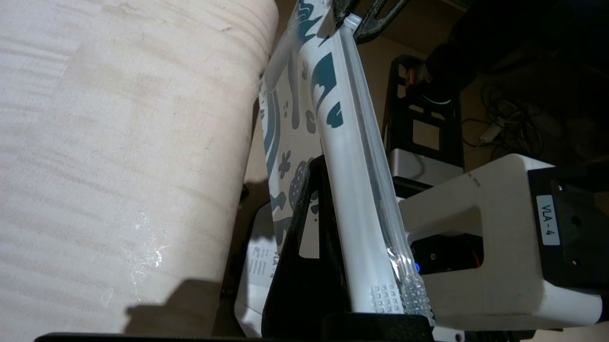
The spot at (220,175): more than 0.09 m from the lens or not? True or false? true
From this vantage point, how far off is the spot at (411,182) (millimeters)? 503 mm
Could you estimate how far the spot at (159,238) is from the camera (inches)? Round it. 7 in
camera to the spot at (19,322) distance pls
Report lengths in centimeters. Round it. 15 cm
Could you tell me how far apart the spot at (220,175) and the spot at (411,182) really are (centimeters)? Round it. 37 cm
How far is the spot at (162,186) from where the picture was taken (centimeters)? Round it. 20 cm
